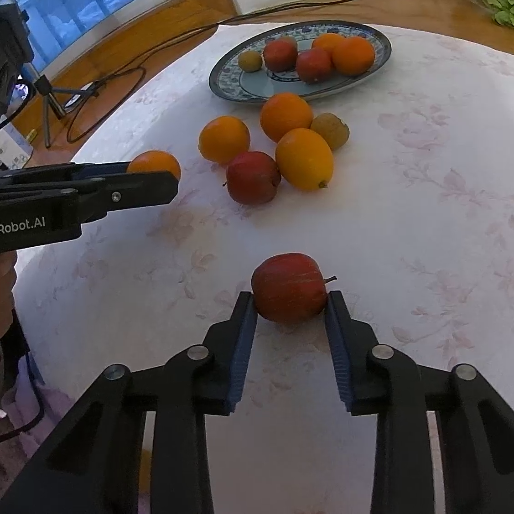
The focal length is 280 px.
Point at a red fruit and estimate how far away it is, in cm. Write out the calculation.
Position in the image: (251, 173)
Edges: (226, 178), (280, 178)
Span in pixels = 280 - 226 = 54 px
Actual span ~ 3.1 cm
Distance = focal length * actual span / span in pixels = 280 * 3.1 / 54 = 16.1 cm
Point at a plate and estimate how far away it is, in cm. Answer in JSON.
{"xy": [229, 82], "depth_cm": 24.4}
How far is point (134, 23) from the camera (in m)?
0.421
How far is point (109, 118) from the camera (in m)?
0.312
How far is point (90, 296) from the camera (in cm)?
16.7
